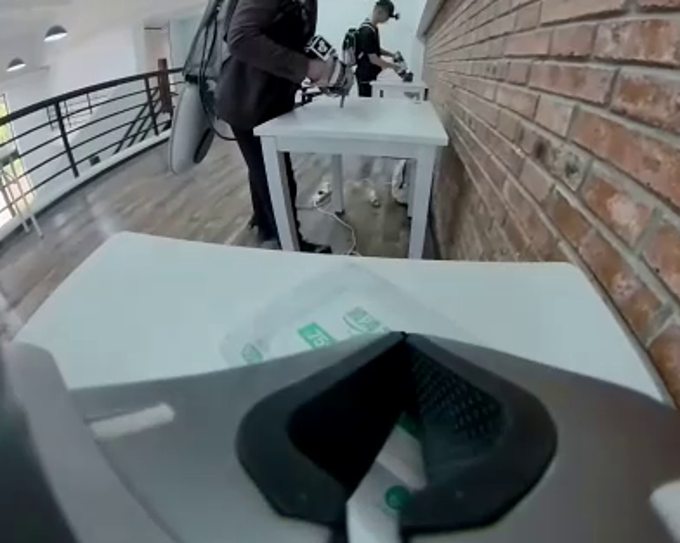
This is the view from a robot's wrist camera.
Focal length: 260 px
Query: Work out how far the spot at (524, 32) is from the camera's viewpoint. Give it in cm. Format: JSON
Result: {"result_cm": 28.0}
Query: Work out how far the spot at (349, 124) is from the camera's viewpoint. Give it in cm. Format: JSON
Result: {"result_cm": 73.6}
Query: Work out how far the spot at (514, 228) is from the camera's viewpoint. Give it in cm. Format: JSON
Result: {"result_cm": 41.8}
